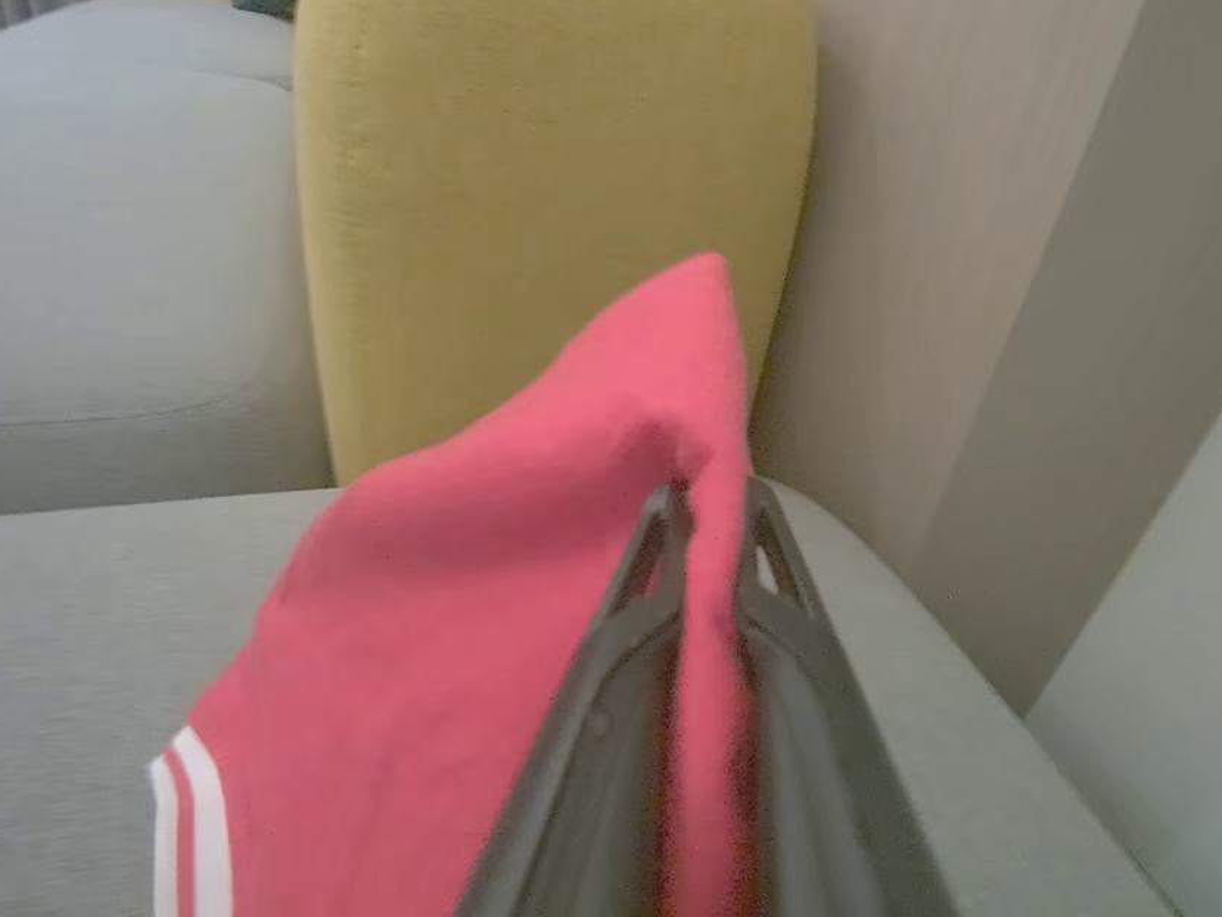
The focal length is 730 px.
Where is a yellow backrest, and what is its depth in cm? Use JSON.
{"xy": [559, 56], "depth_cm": 37.3}
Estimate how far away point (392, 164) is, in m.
0.38
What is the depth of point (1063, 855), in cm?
25.1
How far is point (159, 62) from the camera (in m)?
1.17
